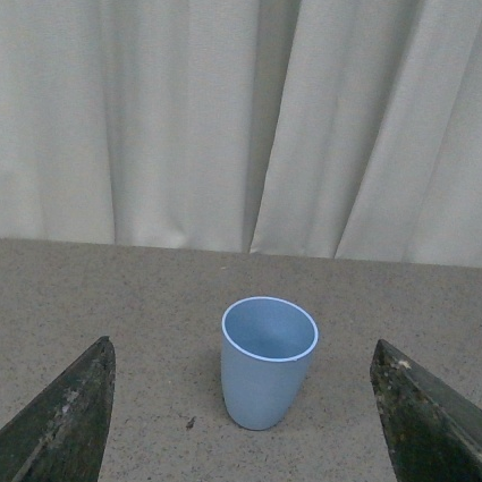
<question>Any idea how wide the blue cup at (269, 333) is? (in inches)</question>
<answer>The real width of the blue cup at (269, 333) is roughly 2.8 inches.</answer>
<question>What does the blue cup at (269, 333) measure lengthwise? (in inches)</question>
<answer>Along its longest axis, the blue cup at (269, 333) measures 4.5 inches.</answer>
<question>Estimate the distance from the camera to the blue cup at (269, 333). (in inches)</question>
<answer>The distance from the camera to the blue cup at (269, 333) is 16.7 inches.</answer>
